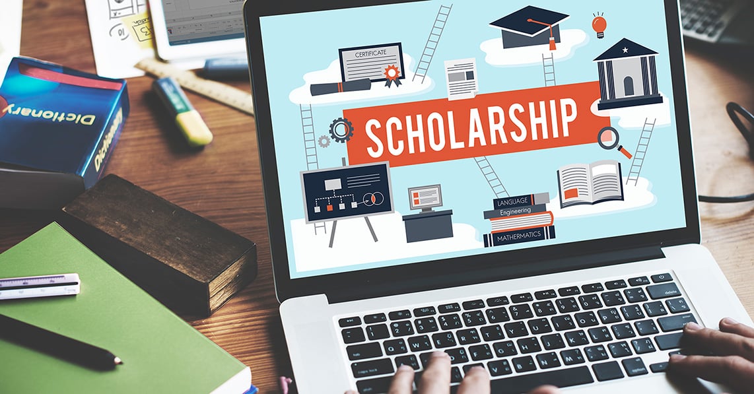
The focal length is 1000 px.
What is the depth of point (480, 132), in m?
0.767
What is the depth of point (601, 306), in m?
0.736
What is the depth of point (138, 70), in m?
0.984
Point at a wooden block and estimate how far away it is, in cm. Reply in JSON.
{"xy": [162, 246], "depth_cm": 75.6}
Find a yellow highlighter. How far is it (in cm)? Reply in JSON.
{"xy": [182, 111], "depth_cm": 92.7}
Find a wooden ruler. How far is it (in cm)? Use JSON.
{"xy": [200, 85], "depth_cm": 97.3}
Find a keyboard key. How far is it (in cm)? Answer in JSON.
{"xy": [372, 367], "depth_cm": 69.5}
